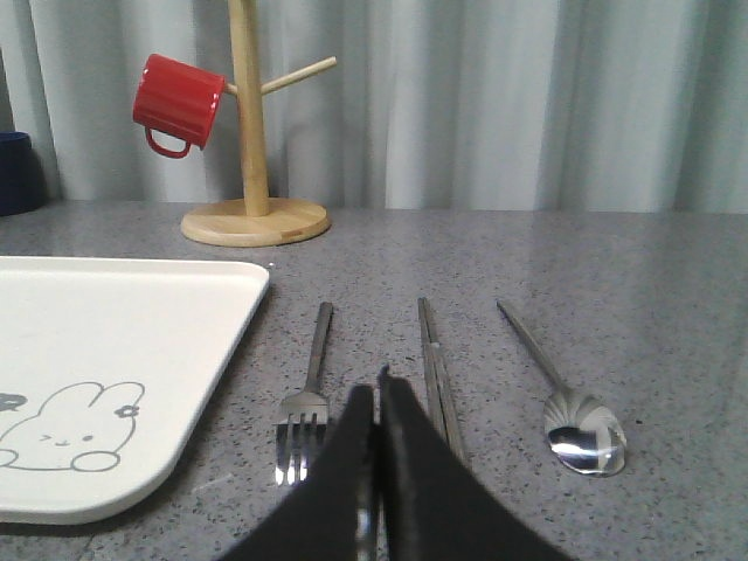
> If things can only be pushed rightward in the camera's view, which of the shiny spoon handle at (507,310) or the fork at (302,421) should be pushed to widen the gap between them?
The shiny spoon handle.
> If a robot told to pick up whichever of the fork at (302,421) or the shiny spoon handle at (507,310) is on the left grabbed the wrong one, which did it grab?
The shiny spoon handle.
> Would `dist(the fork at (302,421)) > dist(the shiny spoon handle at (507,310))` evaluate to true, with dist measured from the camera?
No.
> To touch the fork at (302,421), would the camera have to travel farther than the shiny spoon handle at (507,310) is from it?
No.
